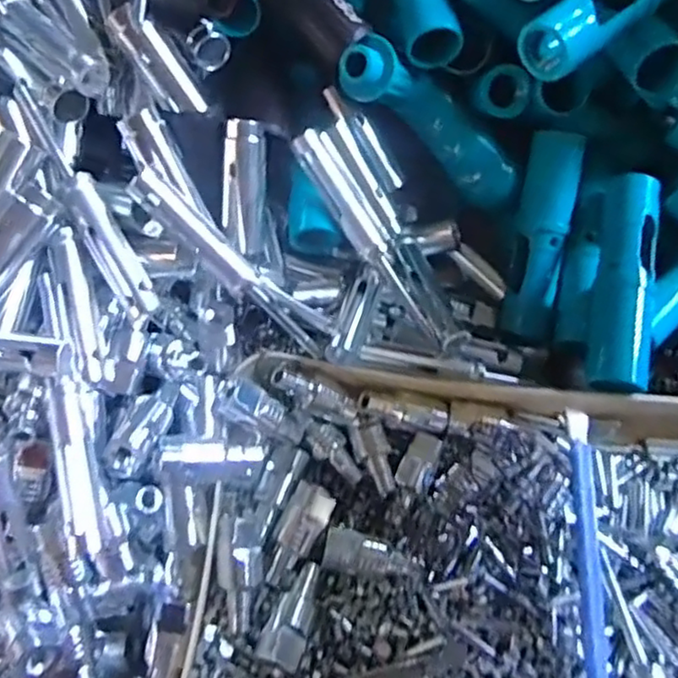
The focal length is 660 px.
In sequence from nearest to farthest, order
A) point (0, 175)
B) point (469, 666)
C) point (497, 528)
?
point (0, 175) → point (469, 666) → point (497, 528)

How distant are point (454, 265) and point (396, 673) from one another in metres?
0.23

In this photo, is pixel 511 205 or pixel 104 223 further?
pixel 511 205

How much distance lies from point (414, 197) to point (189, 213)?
177 millimetres

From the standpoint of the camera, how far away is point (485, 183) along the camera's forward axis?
1.270 feet

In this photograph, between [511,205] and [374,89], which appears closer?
[374,89]

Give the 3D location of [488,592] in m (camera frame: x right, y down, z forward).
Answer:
(0.075, 0.126, 0.346)

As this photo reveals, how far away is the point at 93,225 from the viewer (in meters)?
0.31

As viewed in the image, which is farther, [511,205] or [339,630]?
[511,205]

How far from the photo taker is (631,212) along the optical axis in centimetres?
35.7

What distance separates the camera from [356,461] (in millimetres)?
368

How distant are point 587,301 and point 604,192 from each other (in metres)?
0.07

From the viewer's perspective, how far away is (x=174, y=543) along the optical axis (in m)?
0.32

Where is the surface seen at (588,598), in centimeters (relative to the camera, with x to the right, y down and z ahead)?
(11.7, 12.1, 32.7)

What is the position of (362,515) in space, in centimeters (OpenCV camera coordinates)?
(1.2, 9.5, 37.2)

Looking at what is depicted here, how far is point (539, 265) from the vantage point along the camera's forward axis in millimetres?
380

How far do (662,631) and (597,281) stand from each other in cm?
17.8

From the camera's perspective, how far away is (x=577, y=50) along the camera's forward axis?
295mm

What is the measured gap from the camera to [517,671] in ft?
1.08

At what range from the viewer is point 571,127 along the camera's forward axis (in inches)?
15.30

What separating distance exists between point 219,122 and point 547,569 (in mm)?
289

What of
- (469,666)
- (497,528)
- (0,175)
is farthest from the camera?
(497,528)

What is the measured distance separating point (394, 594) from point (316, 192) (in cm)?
21.3
